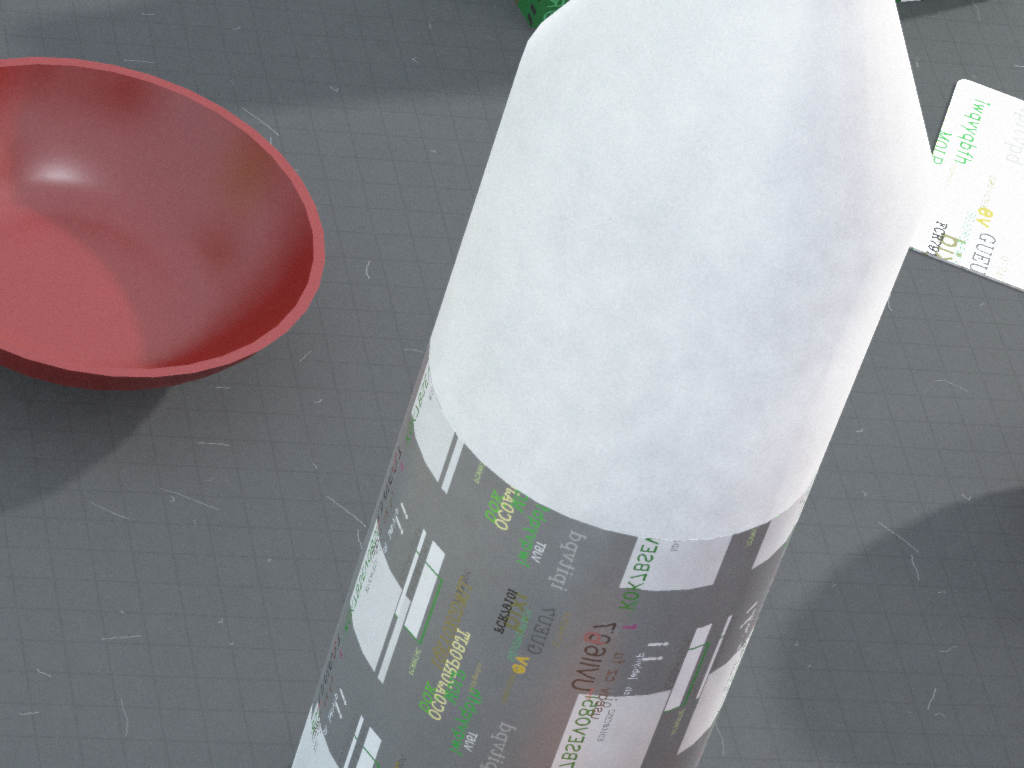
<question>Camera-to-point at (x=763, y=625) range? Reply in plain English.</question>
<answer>The camera is 1.191 m from the point at (x=763, y=625).</answer>
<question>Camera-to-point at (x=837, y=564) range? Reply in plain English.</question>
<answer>The camera is 1.215 m from the point at (x=837, y=564).</answer>
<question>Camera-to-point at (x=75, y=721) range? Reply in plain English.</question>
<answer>The camera is 1.107 m from the point at (x=75, y=721).</answer>
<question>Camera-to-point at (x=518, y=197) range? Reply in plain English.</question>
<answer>The camera is 0.943 m from the point at (x=518, y=197).</answer>
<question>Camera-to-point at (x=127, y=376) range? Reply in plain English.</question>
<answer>The camera is 1.156 m from the point at (x=127, y=376).</answer>
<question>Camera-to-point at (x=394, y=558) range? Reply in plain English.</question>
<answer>The camera is 1.013 m from the point at (x=394, y=558).</answer>
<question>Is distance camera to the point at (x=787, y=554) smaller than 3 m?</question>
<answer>yep</answer>
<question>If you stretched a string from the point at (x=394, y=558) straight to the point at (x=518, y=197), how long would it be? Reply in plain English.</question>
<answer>About 0.106 m apart.</answer>
